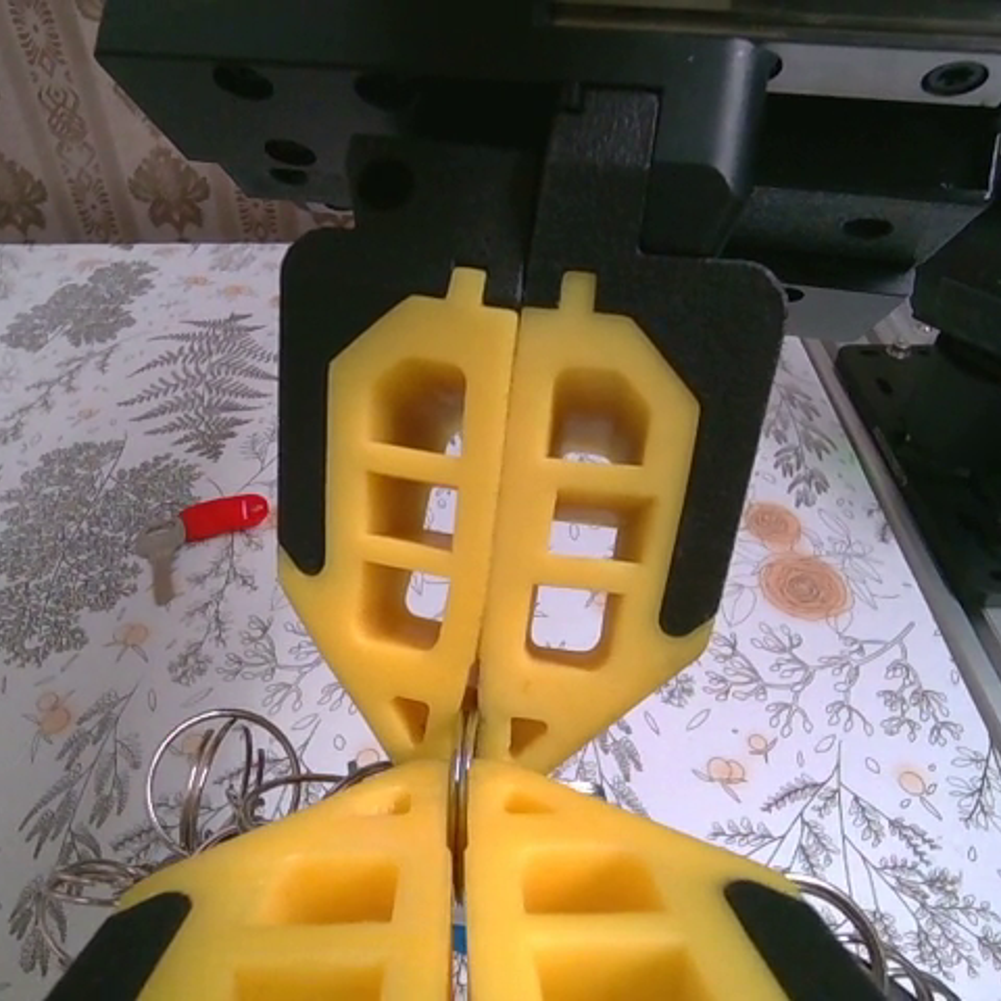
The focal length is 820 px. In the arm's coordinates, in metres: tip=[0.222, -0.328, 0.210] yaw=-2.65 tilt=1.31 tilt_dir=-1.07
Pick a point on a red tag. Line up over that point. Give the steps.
Red tag: pixel (199, 524)
Spot straight below the gripper: below the picture
Gap right in the picture ≈ -0.132 m
Gap up in the picture ≈ 0.248 m
Picture right, in the arm's axes = (cos(yaw), sin(yaw)) = (cos(-2.65), sin(-2.65)) = (-0.882, -0.472)
Picture up, in the arm's axes = (-sin(yaw), cos(yaw)) = (0.472, -0.882)
Move = gap right * picture right + gap up * picture up = -0.132 * (-0.882, -0.472) + 0.248 * (0.472, -0.882) = (0.233, -0.156) m
Goal = tip + move = (0.222, -0.328) + (0.233, -0.156) = (0.455, -0.484) m
Distance to move = sqrt(0.233^2 + (-0.156)^2) = 0.280 m
Already lined up (within 0.02 m)? 0.280 >= 0.02, so no
